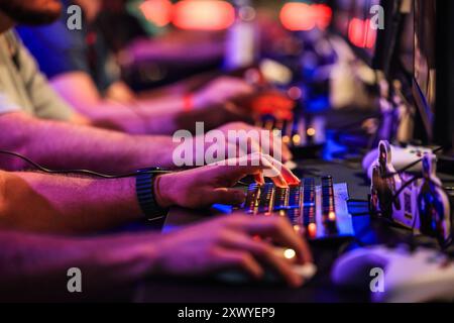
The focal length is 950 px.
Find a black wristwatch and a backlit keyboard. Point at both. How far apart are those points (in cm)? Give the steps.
Black wristwatch: pixel (148, 193), depth ≈ 138.9 cm
Backlit keyboard: pixel (305, 207), depth ≈ 129.7 cm
Offset across the image ≈ 22.3 cm
Depth offset = 138.9 - 129.7 = 9.2 cm
Distance = sqrt(offset across the image^2 + depth offset^2) = sqrt(22.3^2 + 9.2^2) = 24.1 cm
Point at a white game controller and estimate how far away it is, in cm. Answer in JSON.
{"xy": [398, 158], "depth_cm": 148.4}
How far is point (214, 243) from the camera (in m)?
1.081
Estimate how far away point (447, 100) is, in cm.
135.9
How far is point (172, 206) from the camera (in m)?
1.369
